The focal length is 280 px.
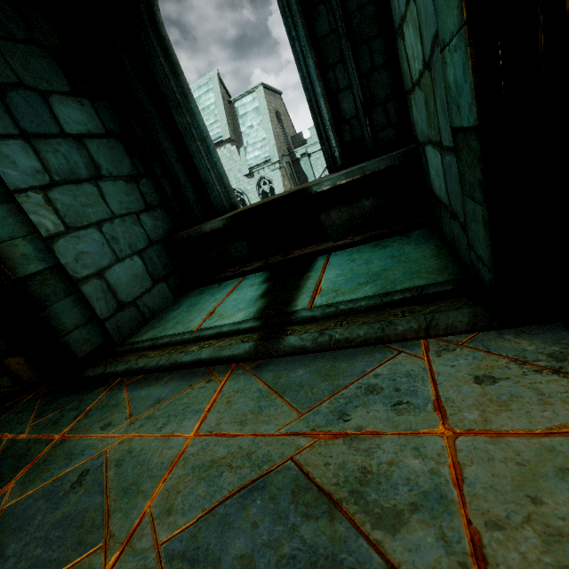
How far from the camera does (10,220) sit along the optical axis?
2287 millimetres

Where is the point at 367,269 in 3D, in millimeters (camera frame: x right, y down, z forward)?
(672, -119, 2299)

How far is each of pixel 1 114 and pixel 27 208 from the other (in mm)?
793

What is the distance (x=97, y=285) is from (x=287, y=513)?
2.68 meters

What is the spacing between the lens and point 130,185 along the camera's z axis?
338 centimetres

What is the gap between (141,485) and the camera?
1.23 meters

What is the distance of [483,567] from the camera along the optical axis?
66cm

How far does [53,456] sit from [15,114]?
9.02 ft

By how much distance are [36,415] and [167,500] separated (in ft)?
6.07

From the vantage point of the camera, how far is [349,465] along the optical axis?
38.7 inches

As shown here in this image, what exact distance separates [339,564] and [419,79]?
8.10 ft

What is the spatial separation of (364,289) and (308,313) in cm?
43

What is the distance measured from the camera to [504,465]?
82cm

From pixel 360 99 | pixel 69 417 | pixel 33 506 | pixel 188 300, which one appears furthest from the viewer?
pixel 188 300

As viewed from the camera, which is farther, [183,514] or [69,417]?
[69,417]

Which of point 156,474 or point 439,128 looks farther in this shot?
point 439,128

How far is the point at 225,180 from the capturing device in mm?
3744

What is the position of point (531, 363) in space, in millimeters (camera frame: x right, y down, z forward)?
(934, 298, 1077)

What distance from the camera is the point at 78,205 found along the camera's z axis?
2.76 m

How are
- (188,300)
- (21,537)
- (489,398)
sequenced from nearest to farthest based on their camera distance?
(489,398), (21,537), (188,300)

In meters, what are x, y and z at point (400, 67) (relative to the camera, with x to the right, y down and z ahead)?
(1.01, -1.90, 2.49)

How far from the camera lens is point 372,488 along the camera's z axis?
2.93 feet

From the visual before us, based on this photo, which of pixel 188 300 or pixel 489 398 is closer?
pixel 489 398
